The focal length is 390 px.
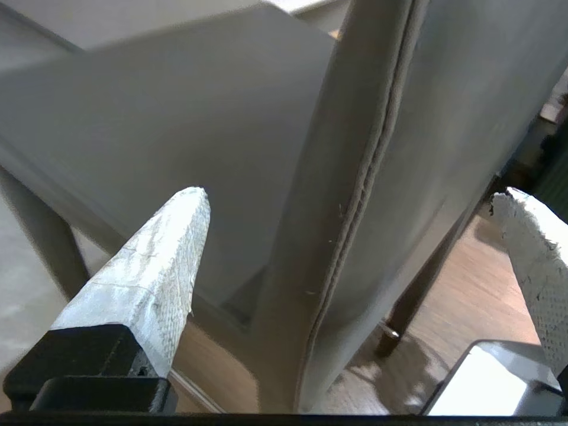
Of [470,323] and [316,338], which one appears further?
[470,323]

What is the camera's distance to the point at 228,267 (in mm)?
245

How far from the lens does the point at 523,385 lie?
21.21 inches

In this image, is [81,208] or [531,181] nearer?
[81,208]

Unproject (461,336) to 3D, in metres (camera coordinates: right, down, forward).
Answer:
(0.423, 0.295, 0.862)

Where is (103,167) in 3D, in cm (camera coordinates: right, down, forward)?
(-13.8, -3.5, 31.0)

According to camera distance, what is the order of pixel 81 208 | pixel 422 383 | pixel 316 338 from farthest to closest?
pixel 422 383 > pixel 81 208 > pixel 316 338

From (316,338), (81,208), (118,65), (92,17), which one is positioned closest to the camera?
(316,338)

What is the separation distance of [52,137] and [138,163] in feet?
0.256

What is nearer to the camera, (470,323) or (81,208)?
(81,208)

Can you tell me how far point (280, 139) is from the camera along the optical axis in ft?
1.169

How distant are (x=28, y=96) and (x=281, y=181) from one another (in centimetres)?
25.5

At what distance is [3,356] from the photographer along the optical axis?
0.762 m

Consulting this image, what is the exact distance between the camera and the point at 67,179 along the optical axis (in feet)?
0.974

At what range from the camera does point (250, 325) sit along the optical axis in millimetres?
216

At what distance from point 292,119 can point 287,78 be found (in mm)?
90

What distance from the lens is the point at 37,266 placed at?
91.2cm

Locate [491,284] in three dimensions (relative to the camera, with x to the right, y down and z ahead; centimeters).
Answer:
(55.9, 19.3, 96.8)

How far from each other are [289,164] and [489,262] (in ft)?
3.002

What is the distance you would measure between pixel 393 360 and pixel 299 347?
73.1 centimetres

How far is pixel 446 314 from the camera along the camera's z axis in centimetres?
90.6

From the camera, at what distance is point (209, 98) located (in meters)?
0.402

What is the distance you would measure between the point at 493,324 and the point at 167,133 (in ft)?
2.905
